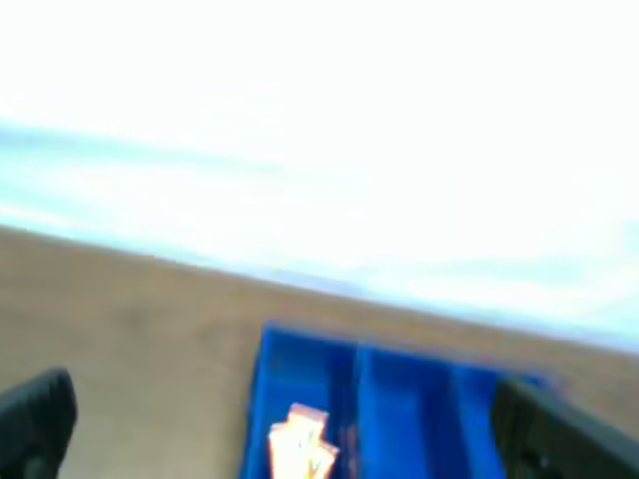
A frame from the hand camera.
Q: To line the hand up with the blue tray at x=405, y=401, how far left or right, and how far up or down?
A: right by 0.129m, then down by 0.301m
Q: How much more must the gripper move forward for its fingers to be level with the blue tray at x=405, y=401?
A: 0.287m
